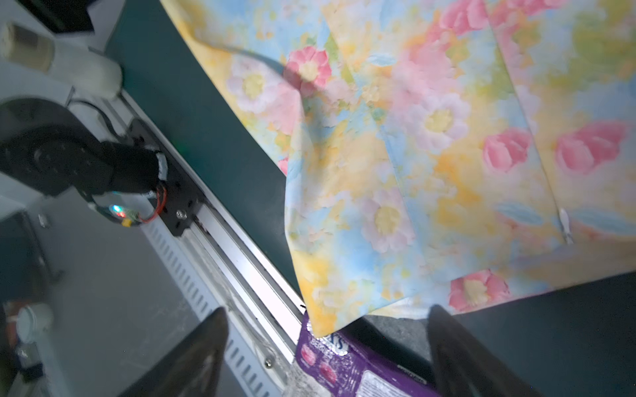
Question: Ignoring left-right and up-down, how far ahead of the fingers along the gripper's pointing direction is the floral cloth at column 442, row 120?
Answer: 0.122 meters

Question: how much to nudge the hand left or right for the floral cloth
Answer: 0.096 meters to the right

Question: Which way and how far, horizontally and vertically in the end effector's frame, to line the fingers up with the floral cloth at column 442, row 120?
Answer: 0.096 meters to the right; 0.056 meters up

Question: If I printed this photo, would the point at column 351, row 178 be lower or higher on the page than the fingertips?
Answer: higher

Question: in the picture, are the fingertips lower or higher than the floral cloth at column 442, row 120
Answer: lower

